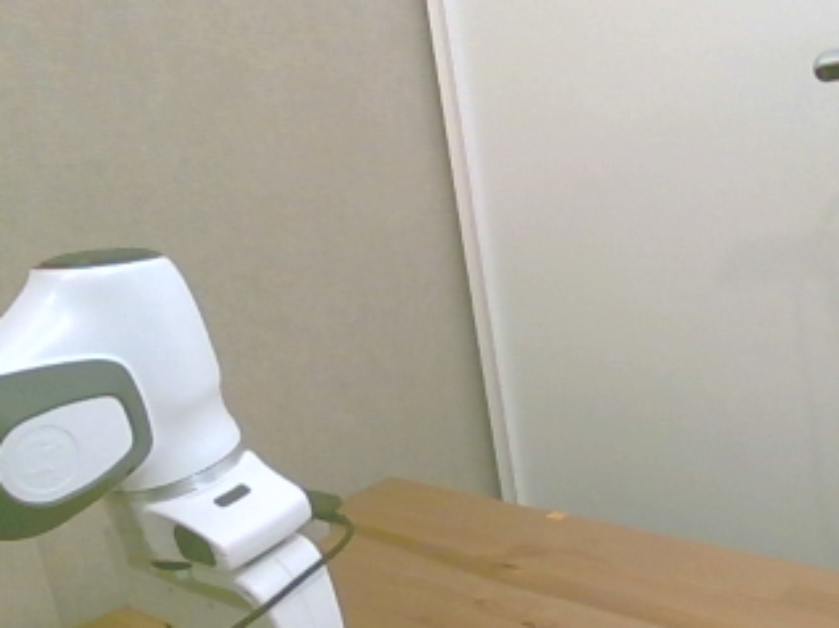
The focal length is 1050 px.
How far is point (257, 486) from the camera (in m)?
0.617
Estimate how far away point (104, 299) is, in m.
0.561
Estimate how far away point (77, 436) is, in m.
0.532
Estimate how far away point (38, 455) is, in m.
0.518
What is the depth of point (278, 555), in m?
0.599
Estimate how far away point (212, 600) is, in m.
0.638
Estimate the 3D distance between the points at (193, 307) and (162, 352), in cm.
3.6
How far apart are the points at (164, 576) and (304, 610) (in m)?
0.130
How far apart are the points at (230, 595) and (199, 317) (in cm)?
16.7
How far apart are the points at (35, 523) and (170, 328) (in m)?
0.125
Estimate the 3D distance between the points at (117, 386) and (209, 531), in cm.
9.7
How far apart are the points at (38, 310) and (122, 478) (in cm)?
9.9
